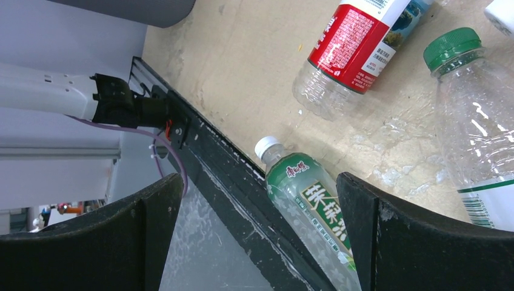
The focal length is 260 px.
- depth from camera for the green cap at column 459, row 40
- 16.7 cm, roughly.
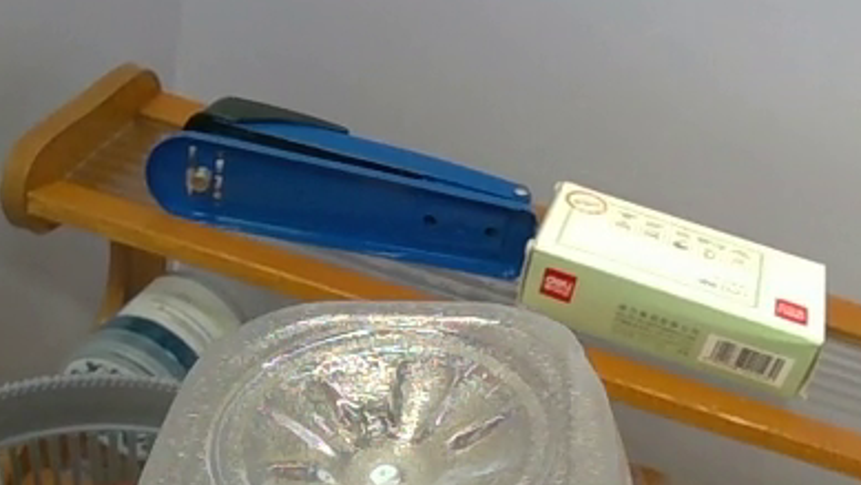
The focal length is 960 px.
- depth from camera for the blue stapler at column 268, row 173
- 38.0 cm, roughly.
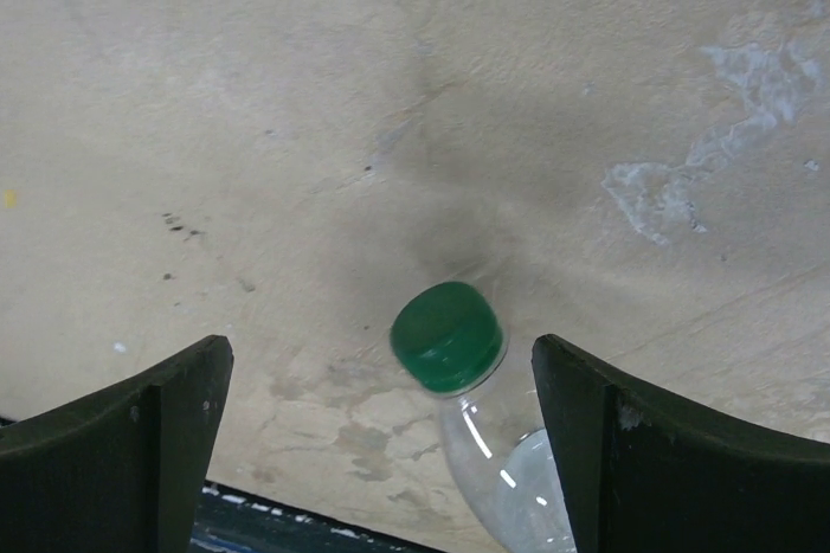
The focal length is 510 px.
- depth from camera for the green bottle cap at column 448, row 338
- 14.3 cm, roughly.
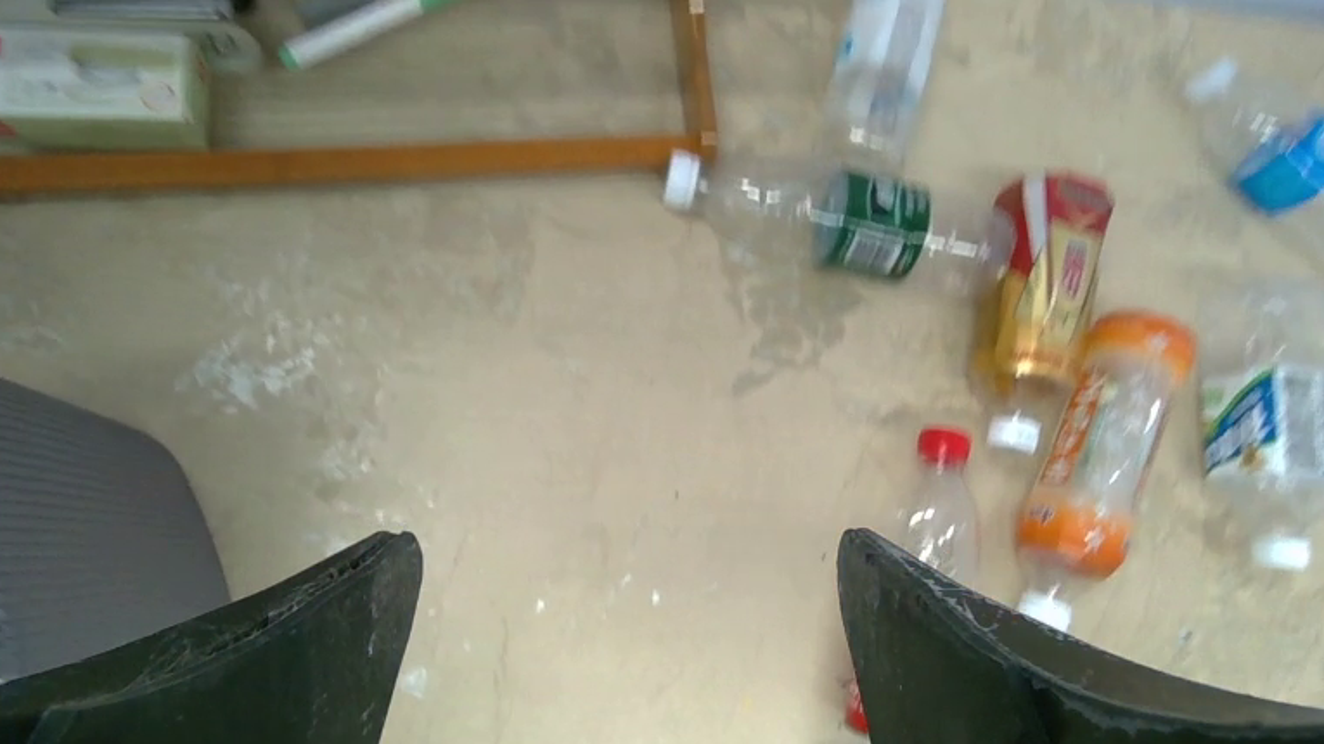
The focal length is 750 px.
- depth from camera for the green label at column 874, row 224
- 45.8 cm, roughly.
